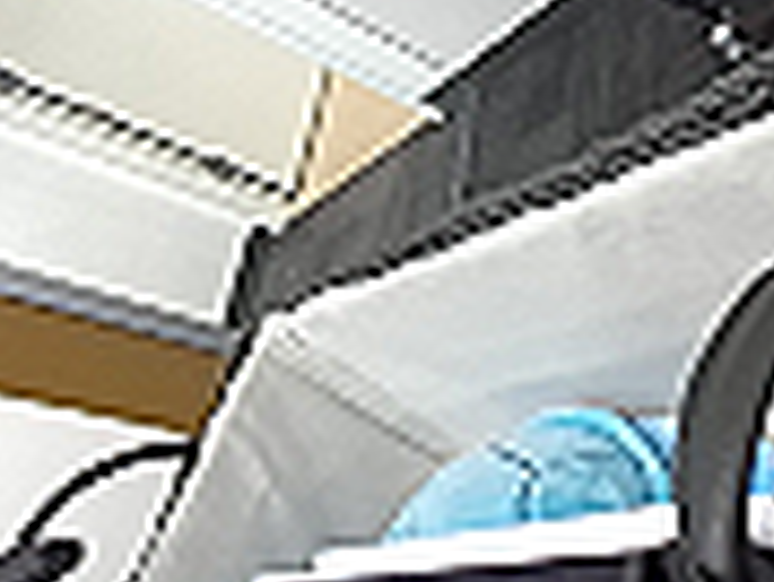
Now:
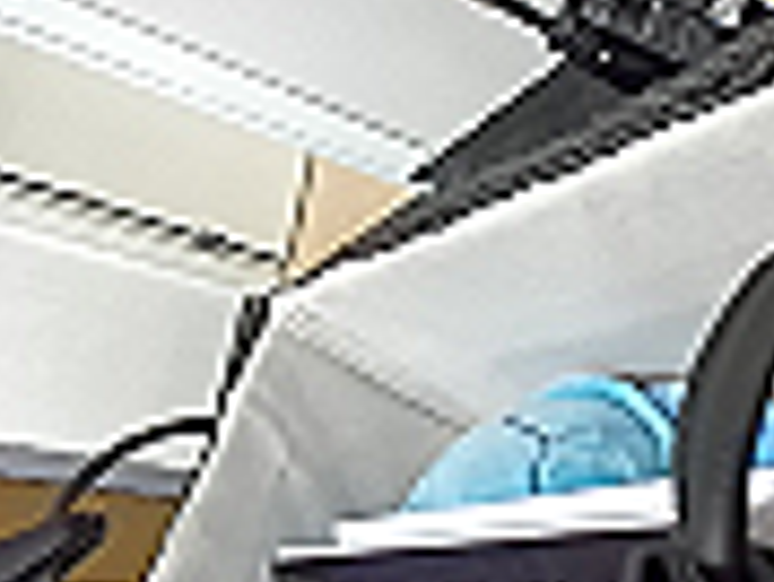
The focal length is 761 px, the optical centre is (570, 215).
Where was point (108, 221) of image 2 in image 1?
[124, 139]
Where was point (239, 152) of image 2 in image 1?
[252, 84]
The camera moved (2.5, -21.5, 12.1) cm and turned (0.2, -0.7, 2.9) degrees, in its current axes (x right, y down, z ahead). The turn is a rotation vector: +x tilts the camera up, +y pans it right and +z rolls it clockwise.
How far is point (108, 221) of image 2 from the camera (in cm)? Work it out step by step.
Match in image 1: (124, 139)
Lens distortion: small
Without the rotation = (124, 139) rotated by (-0.2, 0.7, -2.9) degrees = (133, 164)
Disparity in y = 164 - 221 = -57 px
Pixels from centre = 164 - 215 = -51 px
Depth = (focal length * move down - pixels from centre * move ahead) / disparity = (761 * (-21.5) - (-51) * 12.1) / (-57) = (-16361.5 - (-617.1)) / (-57) = -15744.4 / (-57) = 276.2 cm
